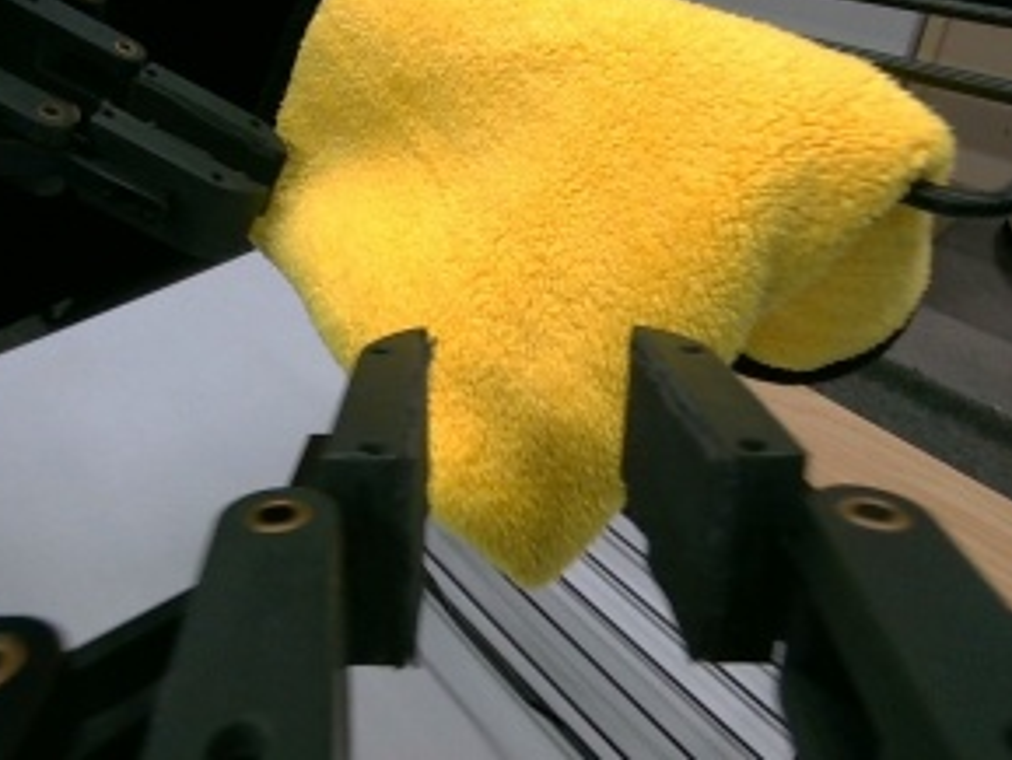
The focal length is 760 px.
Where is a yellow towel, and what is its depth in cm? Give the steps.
Pixel: (597, 159)
Edge pixels: (336, 352), (784, 33)
Size in pixels = sqrt((784 - 336)^2 + (352 - 33)^2) = 550 px
Real size ≈ 10.6 cm
Depth = focal length * real size / size in pixels = 760 * 10.6 / 550 = 14.6 cm
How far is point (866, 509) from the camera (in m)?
0.069
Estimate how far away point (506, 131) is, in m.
0.153
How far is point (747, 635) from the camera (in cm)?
7.6
